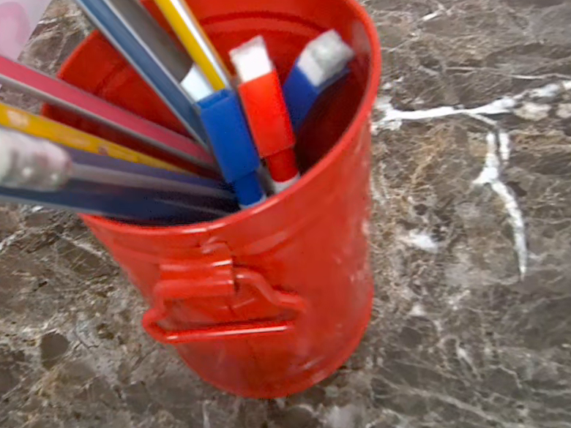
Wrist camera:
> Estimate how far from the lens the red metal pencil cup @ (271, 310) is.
About 131 mm
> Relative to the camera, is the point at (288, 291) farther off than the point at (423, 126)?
Nope
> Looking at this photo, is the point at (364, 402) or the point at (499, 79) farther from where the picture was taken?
The point at (499, 79)
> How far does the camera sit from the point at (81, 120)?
About 135 mm
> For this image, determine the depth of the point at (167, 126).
About 169 mm
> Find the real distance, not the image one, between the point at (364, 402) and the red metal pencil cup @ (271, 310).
About 81 mm
